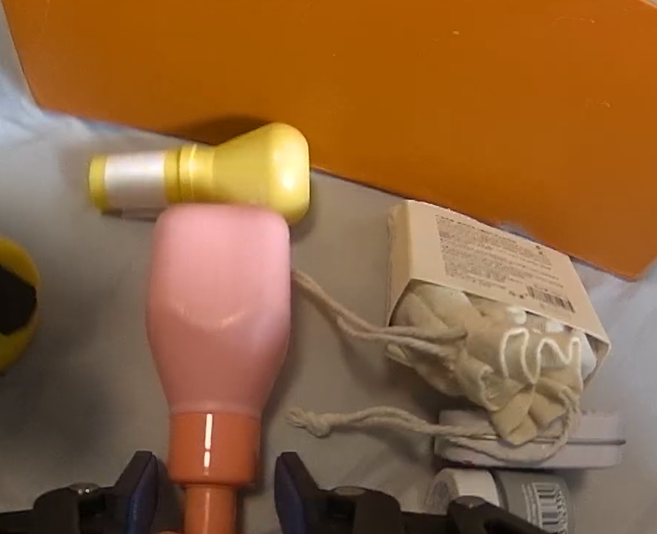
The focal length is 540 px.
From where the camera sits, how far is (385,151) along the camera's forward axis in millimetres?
206

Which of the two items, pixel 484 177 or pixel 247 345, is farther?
pixel 484 177

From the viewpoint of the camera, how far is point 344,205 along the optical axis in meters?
0.21

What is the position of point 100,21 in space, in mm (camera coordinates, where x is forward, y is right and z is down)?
(183, -82, -97)

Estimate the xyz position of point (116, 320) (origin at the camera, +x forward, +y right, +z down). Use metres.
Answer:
(0.170, -0.069, 0.017)

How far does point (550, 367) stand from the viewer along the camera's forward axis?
0.475ft

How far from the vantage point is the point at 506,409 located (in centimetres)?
14.1

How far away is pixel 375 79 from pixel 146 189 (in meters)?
0.09

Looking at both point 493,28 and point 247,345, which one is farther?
point 493,28

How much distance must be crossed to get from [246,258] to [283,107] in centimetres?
8.5

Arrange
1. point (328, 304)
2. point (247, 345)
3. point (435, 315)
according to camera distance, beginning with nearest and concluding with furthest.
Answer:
point (247, 345) → point (435, 315) → point (328, 304)

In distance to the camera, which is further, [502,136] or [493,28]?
[502,136]

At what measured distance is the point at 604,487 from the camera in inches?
6.49

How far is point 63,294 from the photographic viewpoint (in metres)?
0.17

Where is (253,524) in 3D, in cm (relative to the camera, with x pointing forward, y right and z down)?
(12.7, -1.7, 6.5)

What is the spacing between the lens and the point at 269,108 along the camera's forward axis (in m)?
0.20

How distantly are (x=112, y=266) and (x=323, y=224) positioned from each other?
7.9cm

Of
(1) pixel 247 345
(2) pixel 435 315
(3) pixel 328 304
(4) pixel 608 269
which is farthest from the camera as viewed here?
(4) pixel 608 269

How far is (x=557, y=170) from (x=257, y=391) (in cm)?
13.6

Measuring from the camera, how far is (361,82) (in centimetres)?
18.5

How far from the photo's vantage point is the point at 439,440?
148mm

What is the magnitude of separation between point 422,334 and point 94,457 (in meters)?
0.10

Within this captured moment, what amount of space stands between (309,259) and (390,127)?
0.188 feet
